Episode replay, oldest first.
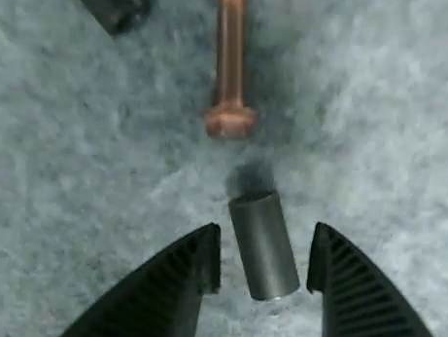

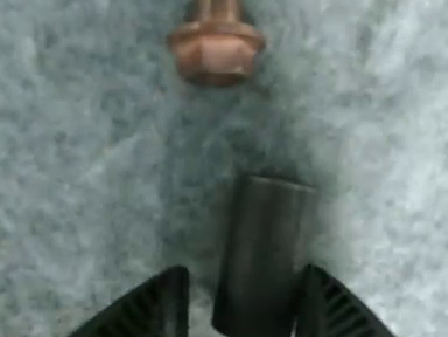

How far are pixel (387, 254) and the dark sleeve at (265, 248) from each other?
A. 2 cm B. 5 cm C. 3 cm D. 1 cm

C. 3 cm

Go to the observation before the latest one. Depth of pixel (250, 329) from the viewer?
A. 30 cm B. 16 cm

B. 16 cm

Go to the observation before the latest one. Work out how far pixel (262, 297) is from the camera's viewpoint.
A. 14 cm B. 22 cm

A. 14 cm

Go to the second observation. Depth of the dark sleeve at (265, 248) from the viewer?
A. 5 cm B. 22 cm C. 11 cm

C. 11 cm

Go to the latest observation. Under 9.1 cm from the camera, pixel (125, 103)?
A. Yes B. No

B. No

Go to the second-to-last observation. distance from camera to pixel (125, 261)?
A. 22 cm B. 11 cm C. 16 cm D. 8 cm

C. 16 cm

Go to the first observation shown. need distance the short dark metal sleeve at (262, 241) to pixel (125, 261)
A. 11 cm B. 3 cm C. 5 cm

C. 5 cm

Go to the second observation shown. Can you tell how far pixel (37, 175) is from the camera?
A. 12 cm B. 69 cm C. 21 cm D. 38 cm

A. 12 cm

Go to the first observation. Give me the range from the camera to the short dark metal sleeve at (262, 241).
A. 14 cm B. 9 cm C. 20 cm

A. 14 cm

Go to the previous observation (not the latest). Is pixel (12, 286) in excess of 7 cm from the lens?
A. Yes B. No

A. Yes

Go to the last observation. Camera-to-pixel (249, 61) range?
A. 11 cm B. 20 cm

A. 11 cm

